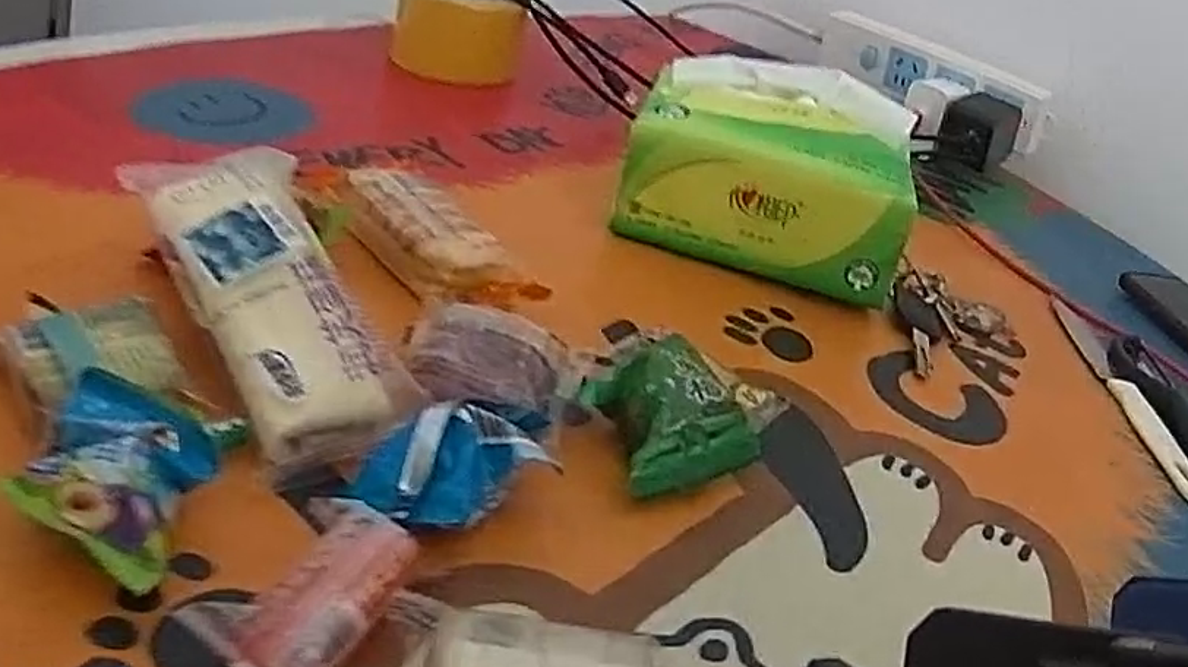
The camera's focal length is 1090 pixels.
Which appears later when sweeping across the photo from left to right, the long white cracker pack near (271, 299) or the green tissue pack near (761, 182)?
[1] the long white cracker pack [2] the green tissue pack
2
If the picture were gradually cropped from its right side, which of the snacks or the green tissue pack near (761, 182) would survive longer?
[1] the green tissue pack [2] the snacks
2
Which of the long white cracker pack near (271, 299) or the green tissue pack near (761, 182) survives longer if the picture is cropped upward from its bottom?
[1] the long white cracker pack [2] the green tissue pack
2
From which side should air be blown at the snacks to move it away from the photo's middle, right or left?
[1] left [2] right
2
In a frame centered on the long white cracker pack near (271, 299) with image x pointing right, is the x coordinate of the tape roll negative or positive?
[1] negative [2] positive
2
